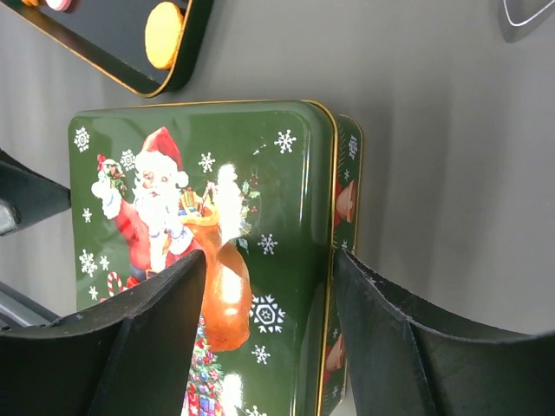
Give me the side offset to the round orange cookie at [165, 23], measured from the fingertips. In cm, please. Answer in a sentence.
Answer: It's 7.3 centimetres left.
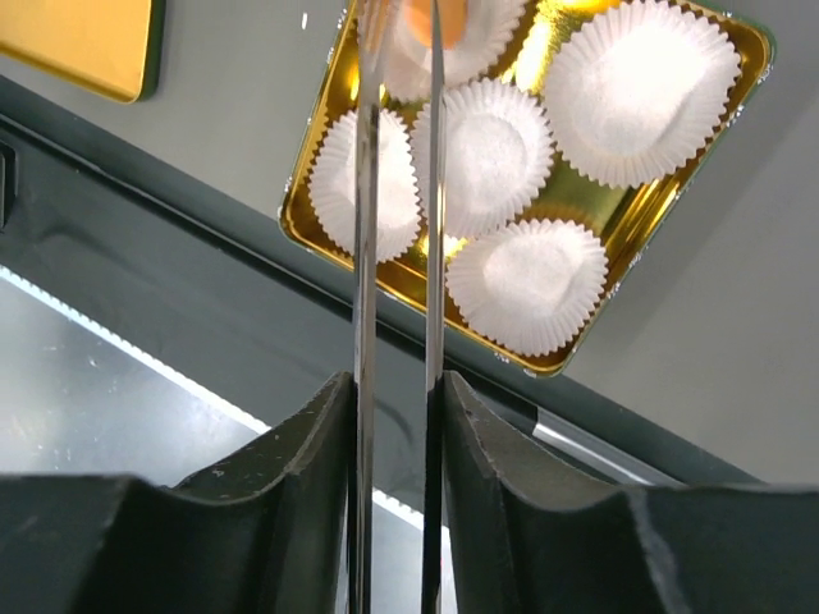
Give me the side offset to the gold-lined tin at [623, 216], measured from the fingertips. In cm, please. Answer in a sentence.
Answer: It's 11.2 centimetres right.
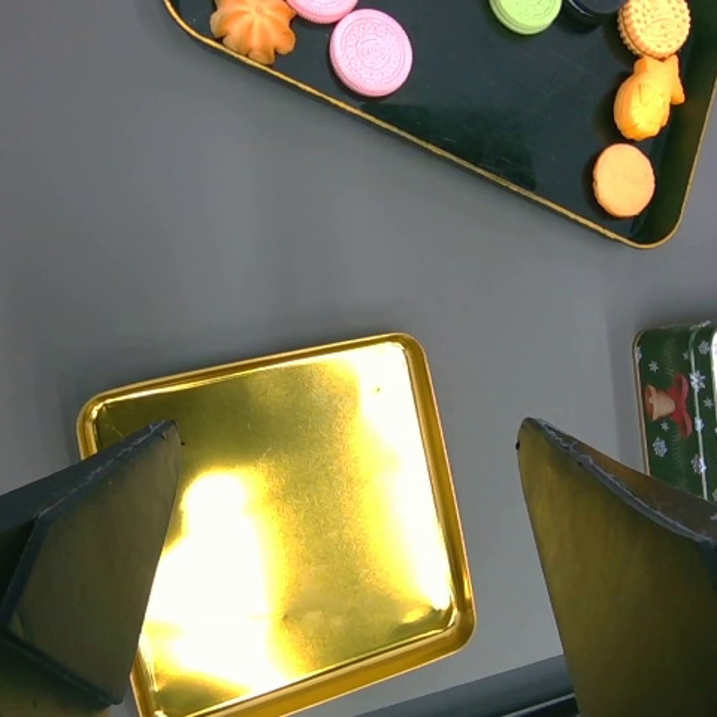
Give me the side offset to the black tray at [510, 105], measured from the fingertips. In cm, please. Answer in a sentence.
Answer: It's 9.2 centimetres right.
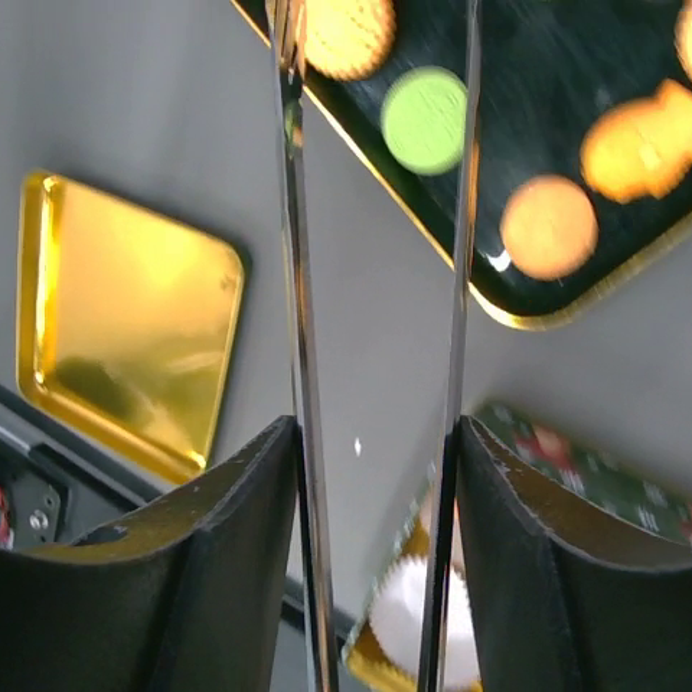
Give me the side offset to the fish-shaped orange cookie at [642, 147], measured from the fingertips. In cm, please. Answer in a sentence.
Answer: It's 10.8 centimetres right.
